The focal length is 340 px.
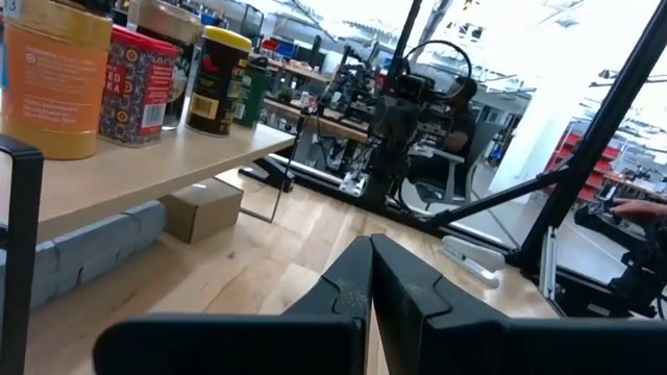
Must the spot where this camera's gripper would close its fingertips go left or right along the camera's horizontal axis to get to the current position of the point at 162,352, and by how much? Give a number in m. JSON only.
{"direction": "left", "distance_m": 0.029}

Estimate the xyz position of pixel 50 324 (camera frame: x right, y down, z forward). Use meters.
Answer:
(-0.223, 0.105, 0.261)

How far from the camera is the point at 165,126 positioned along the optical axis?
1.066ft

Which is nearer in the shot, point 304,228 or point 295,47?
point 304,228

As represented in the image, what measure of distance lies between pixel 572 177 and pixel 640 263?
259mm

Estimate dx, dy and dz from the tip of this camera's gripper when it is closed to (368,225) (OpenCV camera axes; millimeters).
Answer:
(57, 52, 579)

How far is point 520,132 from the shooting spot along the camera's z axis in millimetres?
4577

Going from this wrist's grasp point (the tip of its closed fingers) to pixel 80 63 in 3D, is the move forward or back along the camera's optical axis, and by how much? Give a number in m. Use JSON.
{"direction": "forward", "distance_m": 0.077}

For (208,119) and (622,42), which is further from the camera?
(622,42)

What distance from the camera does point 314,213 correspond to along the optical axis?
2.143 ft

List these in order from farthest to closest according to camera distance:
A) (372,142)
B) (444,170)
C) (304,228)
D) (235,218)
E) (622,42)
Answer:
(622,42), (444,170), (372,142), (304,228), (235,218)

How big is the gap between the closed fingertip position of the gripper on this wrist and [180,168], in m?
0.20

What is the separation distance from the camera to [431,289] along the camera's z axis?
6.8 cm

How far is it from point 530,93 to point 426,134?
471.0cm

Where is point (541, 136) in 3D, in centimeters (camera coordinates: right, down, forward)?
(272.8, -70.9, 443.8)

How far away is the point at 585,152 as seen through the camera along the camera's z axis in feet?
2.15

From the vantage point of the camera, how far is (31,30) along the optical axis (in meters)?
0.17

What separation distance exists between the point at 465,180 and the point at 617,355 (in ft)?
8.50

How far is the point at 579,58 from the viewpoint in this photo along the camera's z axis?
13.502ft

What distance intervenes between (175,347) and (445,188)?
8.790 feet

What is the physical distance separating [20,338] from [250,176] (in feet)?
1.90

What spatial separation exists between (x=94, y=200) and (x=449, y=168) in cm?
248.1

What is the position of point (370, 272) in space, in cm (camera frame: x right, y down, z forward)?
(0.8, 1.9, 7.8)

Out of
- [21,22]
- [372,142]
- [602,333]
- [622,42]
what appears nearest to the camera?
[602,333]

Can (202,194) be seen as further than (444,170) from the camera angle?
No

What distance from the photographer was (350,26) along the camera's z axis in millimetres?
3795

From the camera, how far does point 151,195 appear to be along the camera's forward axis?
21.6 cm
